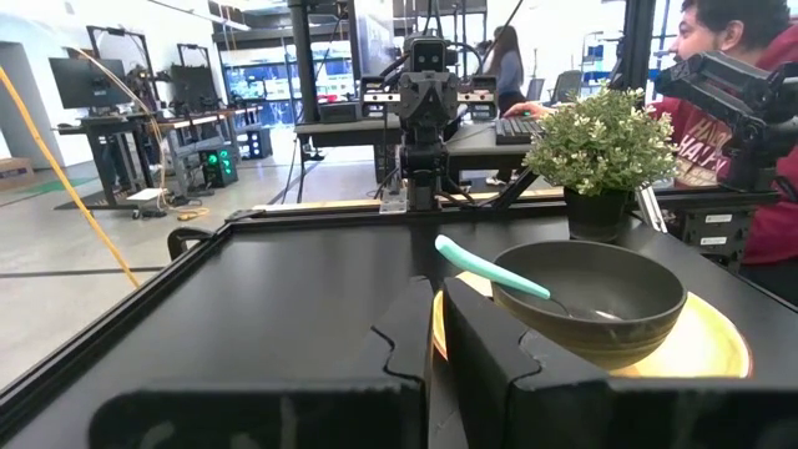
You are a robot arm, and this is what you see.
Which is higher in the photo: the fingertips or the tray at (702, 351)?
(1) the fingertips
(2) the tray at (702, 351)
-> 1
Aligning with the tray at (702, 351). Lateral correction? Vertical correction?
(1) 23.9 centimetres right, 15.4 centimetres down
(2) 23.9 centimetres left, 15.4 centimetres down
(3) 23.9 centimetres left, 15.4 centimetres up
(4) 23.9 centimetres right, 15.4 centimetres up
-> 1
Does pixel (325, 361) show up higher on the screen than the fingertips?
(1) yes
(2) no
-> 2
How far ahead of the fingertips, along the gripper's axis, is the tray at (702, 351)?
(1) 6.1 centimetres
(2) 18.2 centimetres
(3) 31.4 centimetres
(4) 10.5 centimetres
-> 2
